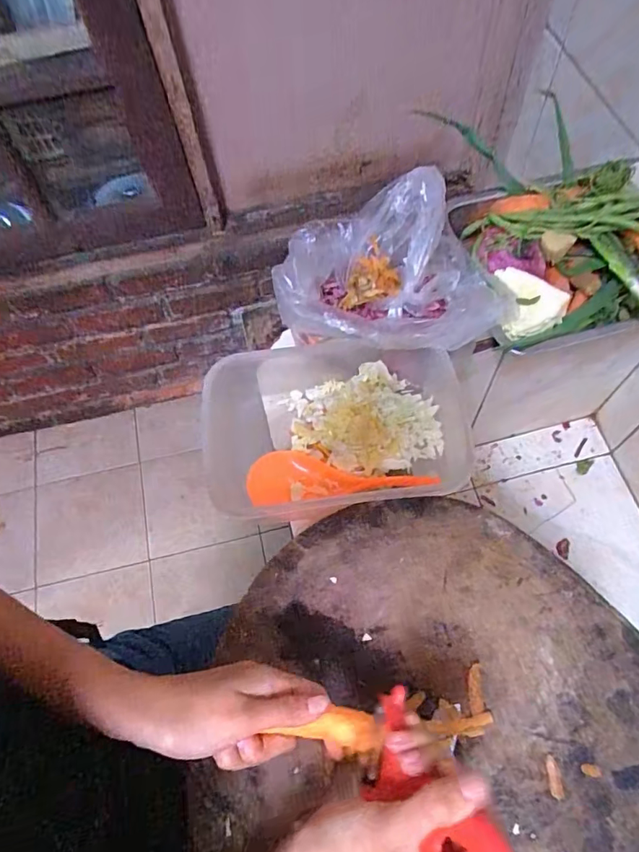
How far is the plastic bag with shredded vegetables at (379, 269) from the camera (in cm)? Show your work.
Opposite edges: (292, 335), (464, 246)
Real span: about 20.4 cm
Span in pixels = sqrt((464 - 292)^2 + (335 - 246)^2) = 194 px
Focal length: about 490 px
Distance from the camera = focal length * real span / span in pixels = 490 * 20.4 / 194 = 51.5 cm
